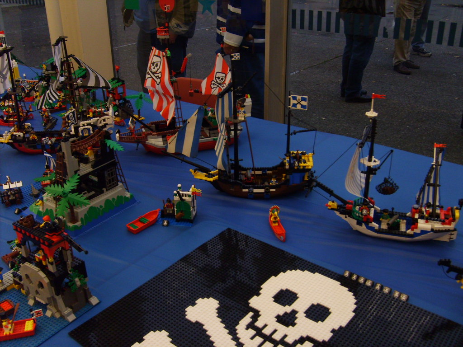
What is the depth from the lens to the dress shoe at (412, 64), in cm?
625.5
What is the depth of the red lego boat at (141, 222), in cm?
128.9
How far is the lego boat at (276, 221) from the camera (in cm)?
124.5
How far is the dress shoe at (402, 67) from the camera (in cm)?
598.5
